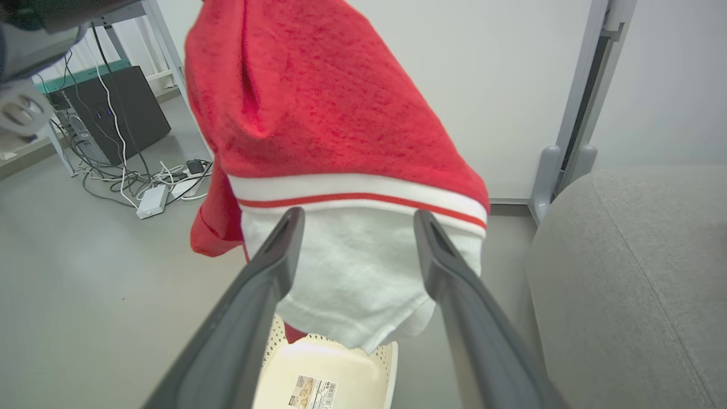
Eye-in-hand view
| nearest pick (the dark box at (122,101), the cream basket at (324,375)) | the cream basket |
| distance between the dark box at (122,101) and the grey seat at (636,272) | 2313 mm |
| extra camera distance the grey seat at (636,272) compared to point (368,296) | 131 mm |
